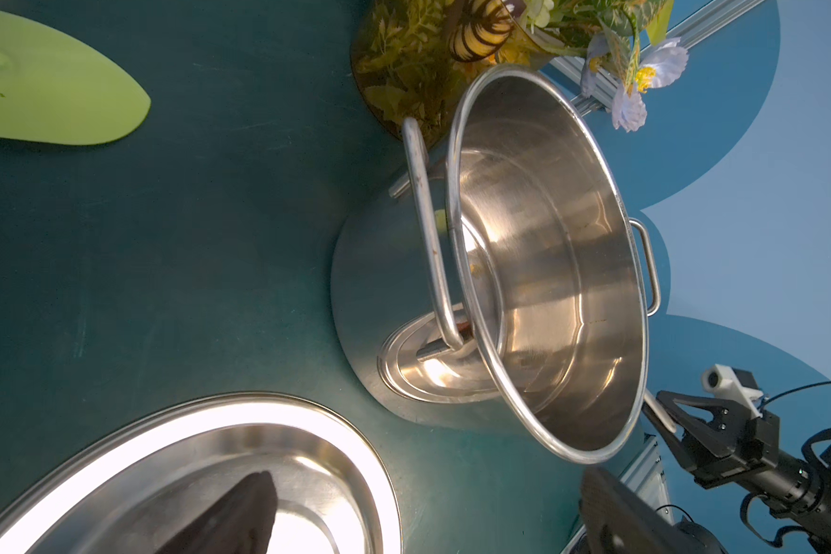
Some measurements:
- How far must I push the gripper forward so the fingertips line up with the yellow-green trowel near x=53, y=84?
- Along the tool axis, the yellow-green trowel near x=53, y=84 sits beyond the tool tip by 15.5 cm.
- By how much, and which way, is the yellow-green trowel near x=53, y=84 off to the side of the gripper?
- In the left-right direction, the yellow-green trowel near x=53, y=84 is displaced from the claw by 22.3 cm left.
